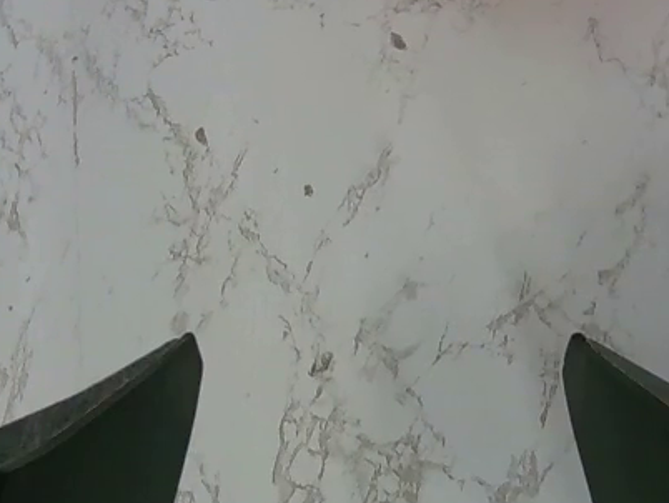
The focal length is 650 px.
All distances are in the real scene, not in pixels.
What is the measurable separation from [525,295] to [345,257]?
0.09m

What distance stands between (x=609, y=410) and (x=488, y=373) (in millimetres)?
112

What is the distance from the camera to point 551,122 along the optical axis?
0.791ft

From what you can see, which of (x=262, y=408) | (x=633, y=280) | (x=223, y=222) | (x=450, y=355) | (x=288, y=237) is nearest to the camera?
(x=633, y=280)

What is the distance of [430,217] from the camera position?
10.32 inches

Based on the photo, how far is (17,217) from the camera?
0.47 m

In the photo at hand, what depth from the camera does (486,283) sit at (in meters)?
0.24

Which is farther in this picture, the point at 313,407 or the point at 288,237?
the point at 288,237

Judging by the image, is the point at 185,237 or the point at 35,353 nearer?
the point at 185,237

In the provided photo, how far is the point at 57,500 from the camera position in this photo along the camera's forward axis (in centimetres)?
8.9

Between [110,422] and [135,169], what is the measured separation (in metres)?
0.32

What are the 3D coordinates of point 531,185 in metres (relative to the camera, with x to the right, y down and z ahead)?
(0.074, -0.025, 0.238)

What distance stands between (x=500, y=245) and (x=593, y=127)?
0.179 ft

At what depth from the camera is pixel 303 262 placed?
0.973 ft

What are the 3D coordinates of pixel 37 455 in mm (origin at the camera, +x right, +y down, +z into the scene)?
(-38, 26, 86)

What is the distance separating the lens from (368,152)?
293 millimetres

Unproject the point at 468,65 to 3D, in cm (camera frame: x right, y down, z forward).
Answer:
(5.7, -7.9, 27.3)

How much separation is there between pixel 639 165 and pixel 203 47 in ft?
0.89

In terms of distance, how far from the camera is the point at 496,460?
217 millimetres

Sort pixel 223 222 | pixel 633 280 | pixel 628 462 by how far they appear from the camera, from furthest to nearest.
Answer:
1. pixel 223 222
2. pixel 633 280
3. pixel 628 462

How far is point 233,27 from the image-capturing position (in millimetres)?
383

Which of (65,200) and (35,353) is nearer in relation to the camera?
(35,353)

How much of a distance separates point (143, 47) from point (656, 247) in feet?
1.15
